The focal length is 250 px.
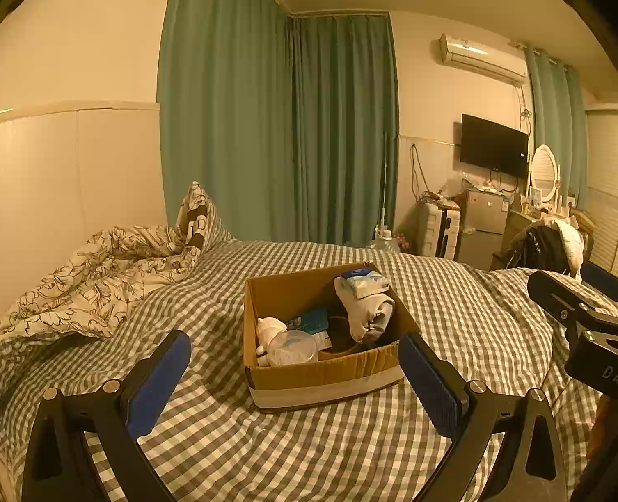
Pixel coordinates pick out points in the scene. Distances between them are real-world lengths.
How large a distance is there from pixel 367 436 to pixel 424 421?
0.258ft

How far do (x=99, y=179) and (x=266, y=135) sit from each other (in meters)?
1.282

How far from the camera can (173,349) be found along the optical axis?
0.280 feet

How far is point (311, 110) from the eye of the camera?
6.822 feet

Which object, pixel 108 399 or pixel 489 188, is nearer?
pixel 108 399

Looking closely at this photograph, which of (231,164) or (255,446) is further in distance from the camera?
(231,164)

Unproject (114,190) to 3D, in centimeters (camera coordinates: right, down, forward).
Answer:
(-55.0, -18.2, 54.9)

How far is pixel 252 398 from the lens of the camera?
0.272 m

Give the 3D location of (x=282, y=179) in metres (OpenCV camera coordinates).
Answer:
(-0.213, -0.590, 2.017)

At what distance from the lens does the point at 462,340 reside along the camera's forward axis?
0.374 m

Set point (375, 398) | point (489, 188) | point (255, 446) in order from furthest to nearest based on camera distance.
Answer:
point (489, 188)
point (375, 398)
point (255, 446)

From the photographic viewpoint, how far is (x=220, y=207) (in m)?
1.204

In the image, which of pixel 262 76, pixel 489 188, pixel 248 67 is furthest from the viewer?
pixel 489 188

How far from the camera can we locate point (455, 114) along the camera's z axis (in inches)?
67.41

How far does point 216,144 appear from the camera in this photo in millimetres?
1085

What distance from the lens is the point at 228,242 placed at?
2.796 feet

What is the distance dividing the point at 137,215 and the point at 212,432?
69.4 cm

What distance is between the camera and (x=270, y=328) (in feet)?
1.242

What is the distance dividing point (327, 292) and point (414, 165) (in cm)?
198.3

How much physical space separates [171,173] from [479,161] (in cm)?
226.4

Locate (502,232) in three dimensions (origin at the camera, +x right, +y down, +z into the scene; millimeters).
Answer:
(1558, -162, 1583)

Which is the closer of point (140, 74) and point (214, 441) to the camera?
point (214, 441)

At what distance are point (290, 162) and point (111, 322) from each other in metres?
2.077
